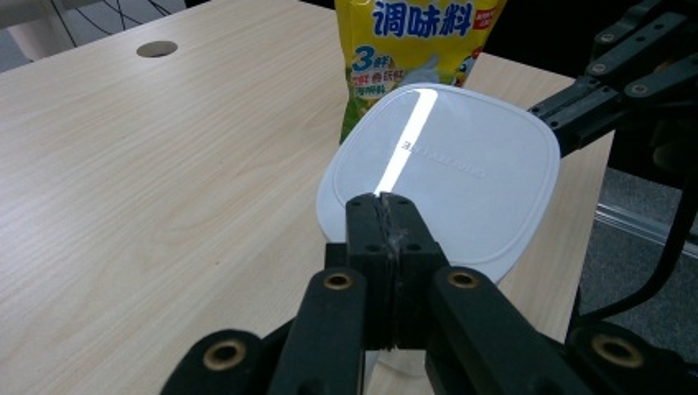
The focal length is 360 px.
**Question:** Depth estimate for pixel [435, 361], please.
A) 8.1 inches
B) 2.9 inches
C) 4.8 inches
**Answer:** B)

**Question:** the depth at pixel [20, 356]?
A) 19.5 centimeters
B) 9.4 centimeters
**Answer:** A)

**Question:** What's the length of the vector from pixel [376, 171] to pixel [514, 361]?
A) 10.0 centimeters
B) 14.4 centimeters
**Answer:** A)

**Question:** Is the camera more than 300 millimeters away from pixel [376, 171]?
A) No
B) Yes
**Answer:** A)

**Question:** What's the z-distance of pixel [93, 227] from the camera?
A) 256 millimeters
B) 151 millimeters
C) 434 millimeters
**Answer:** A)

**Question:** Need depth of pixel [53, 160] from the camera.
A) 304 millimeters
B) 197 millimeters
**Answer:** A)

